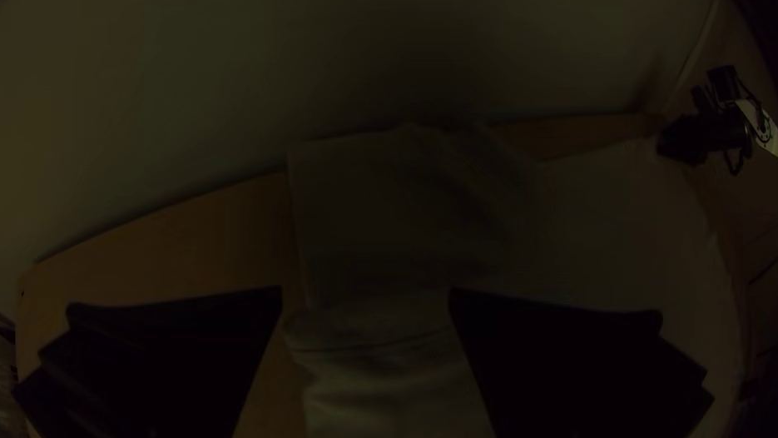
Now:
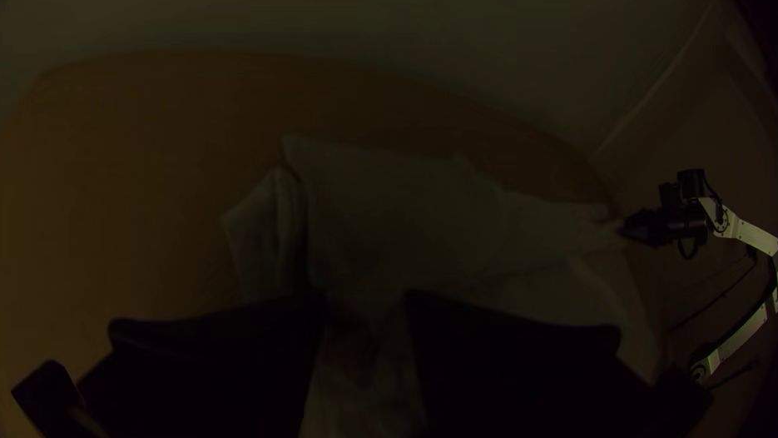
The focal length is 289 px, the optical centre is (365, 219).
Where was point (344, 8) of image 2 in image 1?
[358, 48]
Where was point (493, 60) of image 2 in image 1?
[582, 51]
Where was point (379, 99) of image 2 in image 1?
[469, 215]
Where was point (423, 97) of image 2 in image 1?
[520, 158]
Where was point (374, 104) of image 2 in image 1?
[465, 236]
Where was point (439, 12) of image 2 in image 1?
[512, 4]
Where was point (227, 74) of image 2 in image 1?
[213, 270]
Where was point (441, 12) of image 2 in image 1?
[515, 5]
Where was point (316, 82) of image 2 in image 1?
[360, 225]
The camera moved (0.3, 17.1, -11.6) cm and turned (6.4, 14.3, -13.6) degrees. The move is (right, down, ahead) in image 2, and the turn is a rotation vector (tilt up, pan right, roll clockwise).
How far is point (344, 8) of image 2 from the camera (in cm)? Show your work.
Match in image 1: (358, 48)
Lens distortion: too large to triangulate
Estimated depth ≈ 29.5 cm
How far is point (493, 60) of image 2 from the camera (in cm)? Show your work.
Match in image 1: (582, 51)
Lens distortion: too large to triangulate
Estimated depth ≈ 41.7 cm
